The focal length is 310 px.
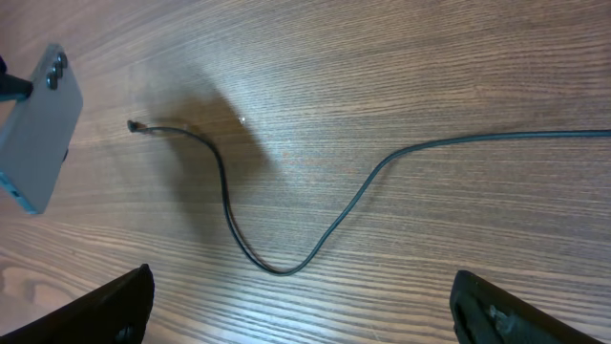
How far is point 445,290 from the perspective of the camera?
0.786 ft

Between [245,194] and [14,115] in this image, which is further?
[245,194]

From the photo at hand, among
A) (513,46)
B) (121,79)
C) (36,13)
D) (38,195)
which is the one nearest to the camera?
(513,46)

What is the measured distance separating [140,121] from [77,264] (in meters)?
0.262

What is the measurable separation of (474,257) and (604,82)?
0.462 ft

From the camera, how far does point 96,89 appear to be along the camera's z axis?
1.467ft

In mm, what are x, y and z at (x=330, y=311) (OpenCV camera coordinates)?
(26, 129, 284)

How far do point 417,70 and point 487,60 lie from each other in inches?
1.90

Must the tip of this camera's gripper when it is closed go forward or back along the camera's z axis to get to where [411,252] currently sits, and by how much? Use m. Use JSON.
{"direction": "forward", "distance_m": 0.155}

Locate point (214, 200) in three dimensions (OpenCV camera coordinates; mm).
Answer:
(-98, 32, 345)

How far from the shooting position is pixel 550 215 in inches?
8.21

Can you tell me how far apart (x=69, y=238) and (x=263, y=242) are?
1.227 feet

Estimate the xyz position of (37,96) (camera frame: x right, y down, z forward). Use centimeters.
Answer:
(-21.0, -6.0, 24.4)

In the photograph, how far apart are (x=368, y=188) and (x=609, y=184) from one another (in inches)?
6.11

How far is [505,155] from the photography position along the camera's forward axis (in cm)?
22.0

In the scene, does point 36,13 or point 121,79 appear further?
point 36,13

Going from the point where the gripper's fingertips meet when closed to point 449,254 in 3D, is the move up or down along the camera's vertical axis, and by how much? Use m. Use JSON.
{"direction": "down", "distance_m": 0.030}

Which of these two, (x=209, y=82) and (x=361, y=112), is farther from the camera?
(x=209, y=82)

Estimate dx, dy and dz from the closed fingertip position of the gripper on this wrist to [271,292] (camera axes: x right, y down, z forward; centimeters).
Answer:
(-3.1, 8.8, 21.8)

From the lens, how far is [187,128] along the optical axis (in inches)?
14.27

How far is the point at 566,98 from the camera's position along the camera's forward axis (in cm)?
20.3

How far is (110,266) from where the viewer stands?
0.439m

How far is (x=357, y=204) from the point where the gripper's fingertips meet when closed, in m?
0.182

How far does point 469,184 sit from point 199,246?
0.286m

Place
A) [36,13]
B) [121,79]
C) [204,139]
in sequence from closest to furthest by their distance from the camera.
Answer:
[204,139] → [121,79] → [36,13]

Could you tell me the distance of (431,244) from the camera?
243 millimetres

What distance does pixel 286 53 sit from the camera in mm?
300
